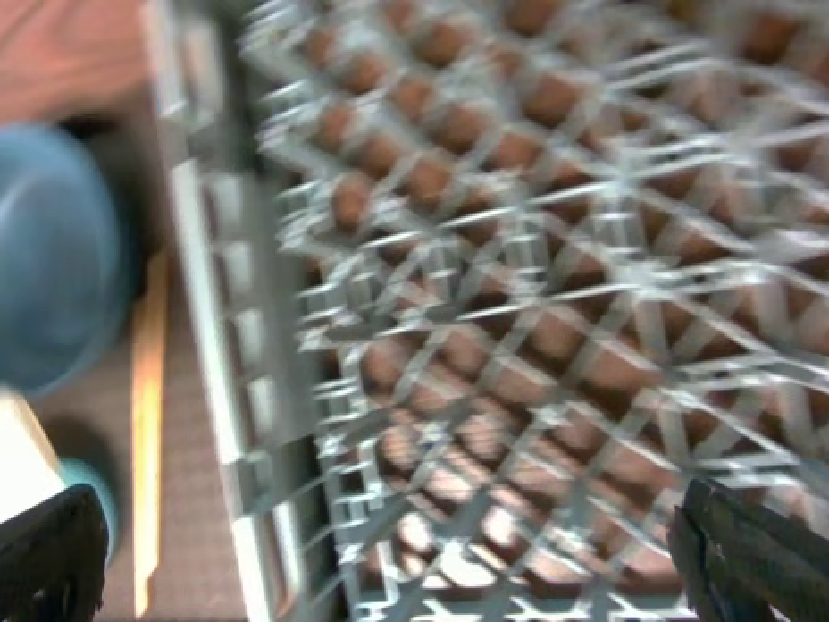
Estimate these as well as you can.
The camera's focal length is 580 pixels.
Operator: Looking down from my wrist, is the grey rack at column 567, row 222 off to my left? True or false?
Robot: false
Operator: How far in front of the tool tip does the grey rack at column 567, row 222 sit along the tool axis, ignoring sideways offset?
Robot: 0.245 m
